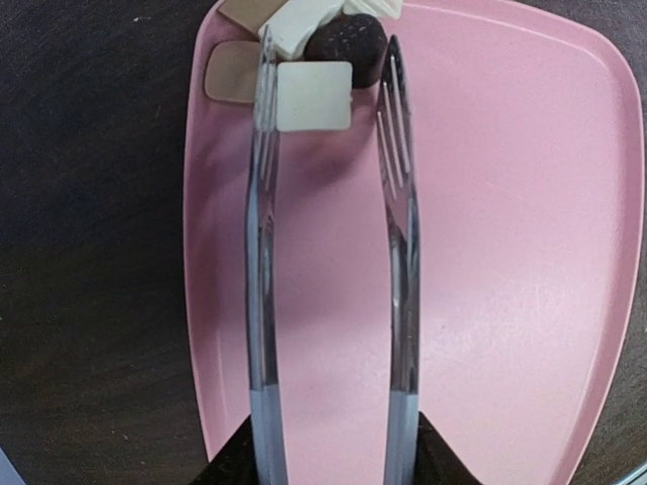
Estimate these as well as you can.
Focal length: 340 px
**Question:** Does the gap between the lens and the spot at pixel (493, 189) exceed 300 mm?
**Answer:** No.

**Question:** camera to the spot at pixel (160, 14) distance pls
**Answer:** Looks like 124 mm.

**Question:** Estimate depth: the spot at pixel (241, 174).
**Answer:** Estimated at 134 mm.

